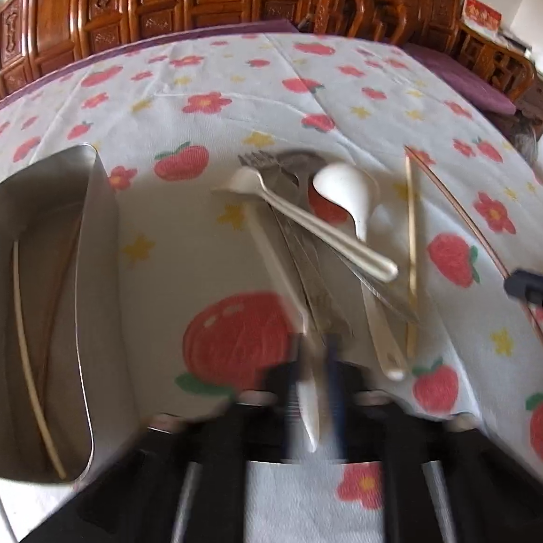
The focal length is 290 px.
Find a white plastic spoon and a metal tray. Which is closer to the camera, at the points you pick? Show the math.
White plastic spoon: at (247, 180), depth: about 18.6 cm
Metal tray: at (78, 337), depth: about 8.6 cm
Depths: 8.6 < 18.6
Closer: metal tray
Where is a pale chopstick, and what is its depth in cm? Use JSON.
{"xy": [409, 151], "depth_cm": 27.5}
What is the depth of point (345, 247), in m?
0.185
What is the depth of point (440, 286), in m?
0.196
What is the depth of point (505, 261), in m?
0.223
